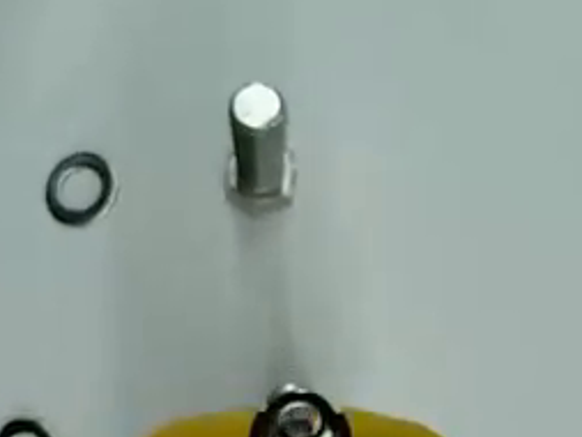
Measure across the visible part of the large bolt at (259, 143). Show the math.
Physical span ≈ 1.8 cm
Edges: (234, 144), (289, 142)
Apparent span = √((289 - 234)² + (144 - 142)²) = 55 px
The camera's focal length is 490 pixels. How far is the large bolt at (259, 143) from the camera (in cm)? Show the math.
Depth = focal length × physical span / apparent span = 490 × 1.8 / 55 = 16.0 cm
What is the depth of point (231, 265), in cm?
19.9
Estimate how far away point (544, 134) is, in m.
0.223
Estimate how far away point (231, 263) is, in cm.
20.0
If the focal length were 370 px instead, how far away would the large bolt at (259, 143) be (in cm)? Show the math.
Depth = focal length × physical span / apparent span = 370 × 1.8 / 55 = 12.1 cm
